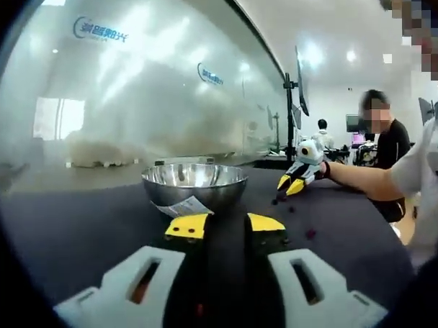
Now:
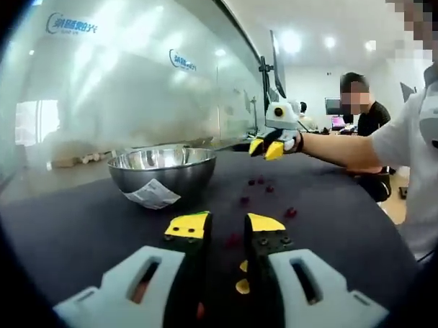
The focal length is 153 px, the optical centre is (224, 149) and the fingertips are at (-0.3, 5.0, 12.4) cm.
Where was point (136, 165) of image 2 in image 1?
[168, 178]
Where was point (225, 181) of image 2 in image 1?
[249, 196]
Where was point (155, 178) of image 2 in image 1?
[193, 196]
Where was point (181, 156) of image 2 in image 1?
[212, 173]
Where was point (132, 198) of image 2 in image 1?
[164, 210]
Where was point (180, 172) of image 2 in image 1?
[214, 191]
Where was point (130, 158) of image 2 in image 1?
[161, 171]
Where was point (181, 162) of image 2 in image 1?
[211, 179]
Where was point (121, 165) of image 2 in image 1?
[153, 178]
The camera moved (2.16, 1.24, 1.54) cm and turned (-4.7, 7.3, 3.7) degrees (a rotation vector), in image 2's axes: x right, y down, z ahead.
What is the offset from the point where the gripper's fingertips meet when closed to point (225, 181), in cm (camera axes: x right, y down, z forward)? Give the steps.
Same point in image 1: (249, 196)
Lens distortion: small
Without the rotation = (249, 196) rotated by (4.7, -7.3, -3.7) degrees = (231, 181)
Parallax in x = 231 - 225 = 6 px, too small to triangulate
Estimated depth ≈ 38.4 cm
Right of the camera ≈ 0.4 cm
Down from the camera ≈ 8.2 cm
Offset = (right, down, depth) - fingertips = (0.4, 8.2, 38.4) - (-0.3, 5.0, 12.4) = (0.7, 3.2, 26.0) cm
Between the fingers? no
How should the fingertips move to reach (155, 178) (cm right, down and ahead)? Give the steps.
Same point in image 1: (193, 196)
Lens distortion: too large to triangulate
Estimated depth ≈ 16.9 cm
Right of the camera ≈ -8.2 cm
Down from the camera ≈ 3.6 cm
Offset = (right, down, depth) - fingertips = (-8.2, 3.6, 16.9) - (-0.3, 5.0, 12.4) = (-7.9, -1.4, 4.5) cm
Between the fingers? no
